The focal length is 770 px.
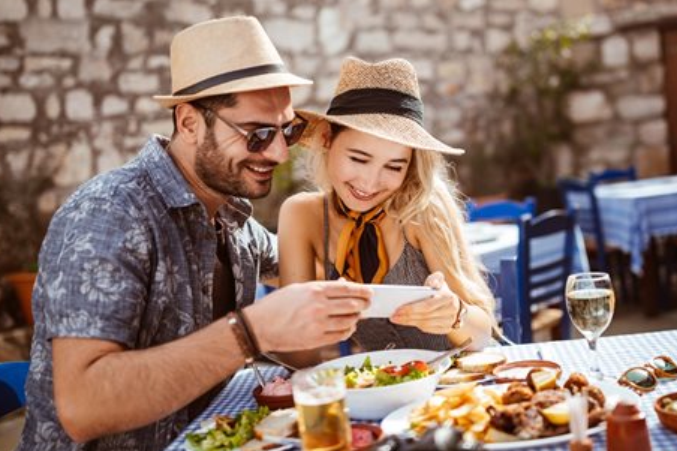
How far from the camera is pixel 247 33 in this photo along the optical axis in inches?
85.5

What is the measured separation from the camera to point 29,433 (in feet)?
6.17

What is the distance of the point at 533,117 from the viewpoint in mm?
8995

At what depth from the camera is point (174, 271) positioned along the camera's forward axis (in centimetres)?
196

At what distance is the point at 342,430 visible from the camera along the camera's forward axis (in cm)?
128

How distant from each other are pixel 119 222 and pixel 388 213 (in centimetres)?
112

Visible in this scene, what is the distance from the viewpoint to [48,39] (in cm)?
620

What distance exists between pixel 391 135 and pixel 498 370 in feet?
2.91

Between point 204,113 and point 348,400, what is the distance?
965 mm

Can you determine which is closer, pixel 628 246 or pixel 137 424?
pixel 137 424

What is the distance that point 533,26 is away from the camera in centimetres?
905

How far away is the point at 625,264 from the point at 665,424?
19.7 ft

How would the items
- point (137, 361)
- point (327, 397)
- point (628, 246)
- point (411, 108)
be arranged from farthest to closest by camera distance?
point (628, 246) > point (411, 108) > point (137, 361) > point (327, 397)

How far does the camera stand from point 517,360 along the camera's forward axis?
1.90m

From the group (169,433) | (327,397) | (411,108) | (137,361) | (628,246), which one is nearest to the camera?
(327,397)

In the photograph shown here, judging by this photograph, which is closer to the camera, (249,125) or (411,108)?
(249,125)

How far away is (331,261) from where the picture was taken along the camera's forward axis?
272 centimetres

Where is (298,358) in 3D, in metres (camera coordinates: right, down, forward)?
(-0.12, 0.41, 2.35)

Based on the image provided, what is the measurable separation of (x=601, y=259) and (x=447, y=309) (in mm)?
4880

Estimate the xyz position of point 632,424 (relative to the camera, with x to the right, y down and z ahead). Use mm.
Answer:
(465, 315, 1190)

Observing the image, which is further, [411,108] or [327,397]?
[411,108]

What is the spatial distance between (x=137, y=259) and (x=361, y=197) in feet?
3.00

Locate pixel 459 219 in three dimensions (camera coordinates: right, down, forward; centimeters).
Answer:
(43, -2, 276)
